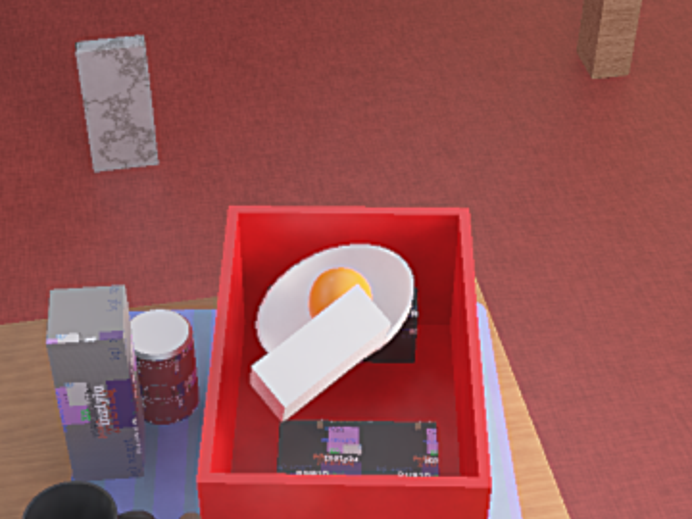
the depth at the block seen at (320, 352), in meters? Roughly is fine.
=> 1.3m
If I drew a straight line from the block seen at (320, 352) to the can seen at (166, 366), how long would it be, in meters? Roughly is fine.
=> 0.2m
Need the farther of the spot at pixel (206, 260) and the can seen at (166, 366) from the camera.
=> The spot at pixel (206, 260)
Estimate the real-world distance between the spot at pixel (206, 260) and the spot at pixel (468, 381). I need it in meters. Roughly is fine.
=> 1.6m
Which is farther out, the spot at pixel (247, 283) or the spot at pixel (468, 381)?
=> The spot at pixel (247, 283)
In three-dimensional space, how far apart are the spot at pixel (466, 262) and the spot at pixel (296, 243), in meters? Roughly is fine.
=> 0.2m
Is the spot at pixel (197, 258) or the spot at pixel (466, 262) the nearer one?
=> The spot at pixel (466, 262)
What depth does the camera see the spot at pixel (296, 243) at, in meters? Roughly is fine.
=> 1.5m
